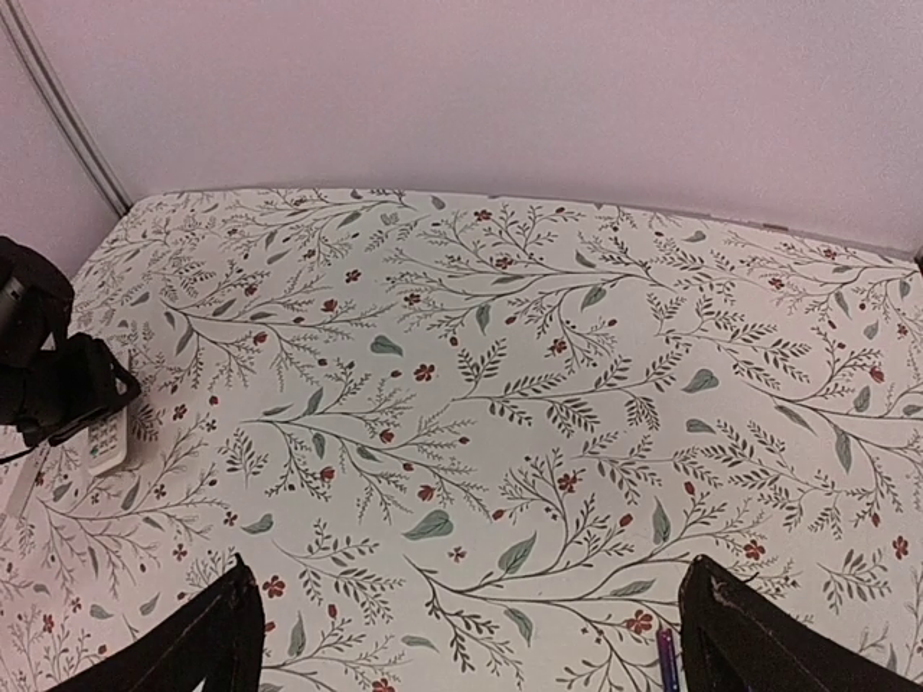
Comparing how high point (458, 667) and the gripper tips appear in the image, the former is lower.
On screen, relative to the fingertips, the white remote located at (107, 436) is higher.
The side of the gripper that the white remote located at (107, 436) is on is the left.
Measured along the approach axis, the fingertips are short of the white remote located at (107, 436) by 8.6 in.
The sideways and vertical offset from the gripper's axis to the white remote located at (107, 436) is 12.2 in to the left and 5.2 in down.
